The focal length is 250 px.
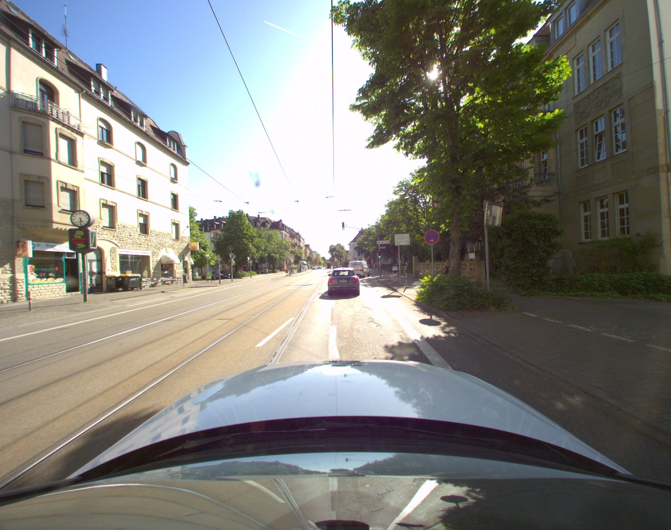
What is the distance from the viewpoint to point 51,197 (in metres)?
15.4

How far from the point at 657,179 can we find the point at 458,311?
1138 cm

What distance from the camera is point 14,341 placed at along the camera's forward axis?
6108 millimetres

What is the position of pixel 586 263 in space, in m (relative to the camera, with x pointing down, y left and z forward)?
(0.02, -12.68, 12.93)

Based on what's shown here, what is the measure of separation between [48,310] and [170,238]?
1863 centimetres

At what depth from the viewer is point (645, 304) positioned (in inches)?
268

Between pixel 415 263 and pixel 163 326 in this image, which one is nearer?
pixel 163 326

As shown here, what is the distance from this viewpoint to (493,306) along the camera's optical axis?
7.48 m

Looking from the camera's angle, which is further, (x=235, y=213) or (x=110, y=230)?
(x=235, y=213)

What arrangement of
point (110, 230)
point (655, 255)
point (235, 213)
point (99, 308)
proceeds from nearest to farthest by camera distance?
point (655, 255), point (99, 308), point (110, 230), point (235, 213)

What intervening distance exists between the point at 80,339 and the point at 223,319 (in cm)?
304

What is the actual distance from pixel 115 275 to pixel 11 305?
7236mm

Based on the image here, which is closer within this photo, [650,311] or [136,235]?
[650,311]

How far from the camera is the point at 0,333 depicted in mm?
7487

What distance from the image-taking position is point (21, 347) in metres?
5.44

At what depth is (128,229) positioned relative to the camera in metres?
22.5

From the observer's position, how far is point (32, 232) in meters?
15.2

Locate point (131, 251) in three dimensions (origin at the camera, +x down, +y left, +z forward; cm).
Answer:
(-109, 1888, 2268)

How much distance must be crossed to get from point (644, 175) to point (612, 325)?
1089 centimetres

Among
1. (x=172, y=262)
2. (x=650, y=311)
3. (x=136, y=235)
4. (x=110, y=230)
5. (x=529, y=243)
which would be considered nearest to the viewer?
(x=650, y=311)

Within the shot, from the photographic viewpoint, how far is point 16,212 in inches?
569

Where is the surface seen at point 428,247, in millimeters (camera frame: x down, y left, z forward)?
(-1585, -8952, 25509)

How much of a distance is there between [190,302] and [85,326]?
196 inches
